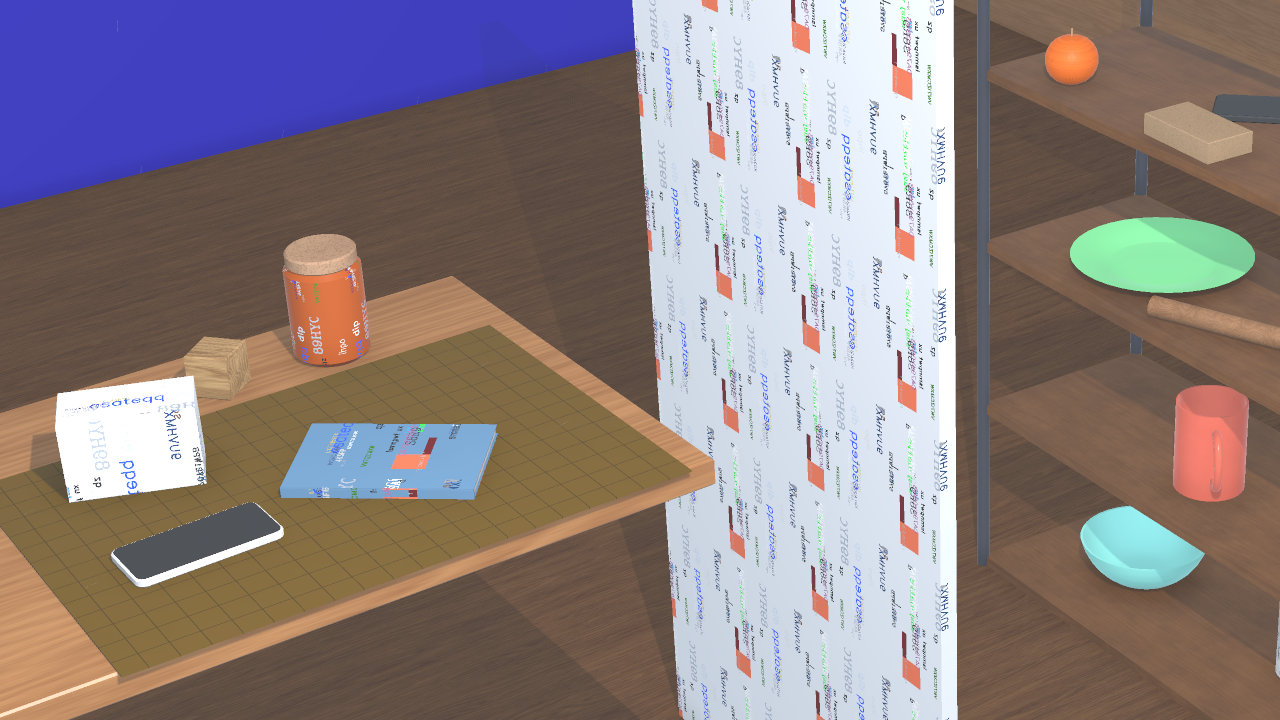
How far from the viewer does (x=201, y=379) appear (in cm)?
246.1

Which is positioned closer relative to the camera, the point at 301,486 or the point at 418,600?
the point at 301,486

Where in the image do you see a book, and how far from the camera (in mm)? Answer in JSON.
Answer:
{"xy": [390, 461], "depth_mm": 2307}

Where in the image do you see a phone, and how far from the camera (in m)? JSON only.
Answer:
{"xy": [196, 544], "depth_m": 2.198}

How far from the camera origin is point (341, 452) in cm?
232.8

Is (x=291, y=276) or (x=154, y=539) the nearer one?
(x=154, y=539)

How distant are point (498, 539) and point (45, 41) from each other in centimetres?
277.1

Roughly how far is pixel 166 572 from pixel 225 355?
1.137ft

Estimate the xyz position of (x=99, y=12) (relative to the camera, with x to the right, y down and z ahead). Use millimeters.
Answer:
(-1015, -652, 4700)

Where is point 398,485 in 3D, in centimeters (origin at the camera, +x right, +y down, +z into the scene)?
(-21.9, 11.4, 226.5)

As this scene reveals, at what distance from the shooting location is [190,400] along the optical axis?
7.505ft

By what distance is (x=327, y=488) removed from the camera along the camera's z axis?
2.270 meters

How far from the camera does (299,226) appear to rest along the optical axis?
458.0 centimetres

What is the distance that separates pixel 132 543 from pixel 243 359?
323 mm

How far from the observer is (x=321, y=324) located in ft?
8.162

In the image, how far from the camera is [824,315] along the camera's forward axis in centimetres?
255.0

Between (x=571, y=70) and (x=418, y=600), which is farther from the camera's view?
(x=571, y=70)

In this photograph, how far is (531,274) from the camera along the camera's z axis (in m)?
4.330

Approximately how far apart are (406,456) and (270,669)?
3.433ft
